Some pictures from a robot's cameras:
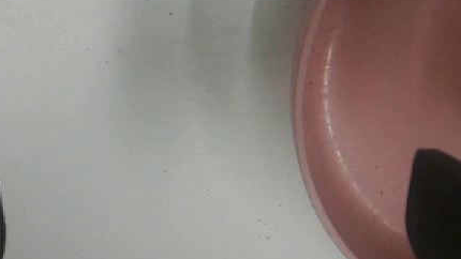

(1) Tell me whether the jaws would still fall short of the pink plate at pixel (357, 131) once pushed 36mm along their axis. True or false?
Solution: true
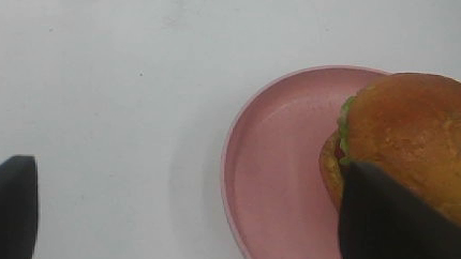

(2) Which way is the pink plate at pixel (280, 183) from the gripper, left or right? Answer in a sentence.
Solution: To center on the pink plate at pixel (280, 183), the arm must translate right.
